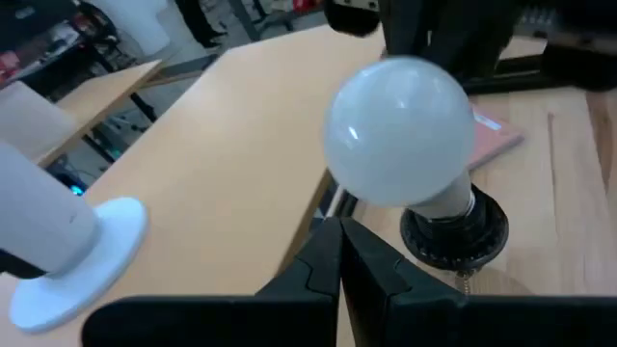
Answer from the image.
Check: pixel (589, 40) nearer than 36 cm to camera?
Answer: yes
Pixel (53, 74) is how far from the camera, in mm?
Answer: about 1877 mm
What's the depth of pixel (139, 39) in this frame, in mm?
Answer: about 3772 mm
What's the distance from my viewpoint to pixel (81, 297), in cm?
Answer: about 53.4 cm
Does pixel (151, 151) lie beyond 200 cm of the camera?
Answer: no
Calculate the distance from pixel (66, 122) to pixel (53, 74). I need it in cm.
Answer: about 102.0 cm
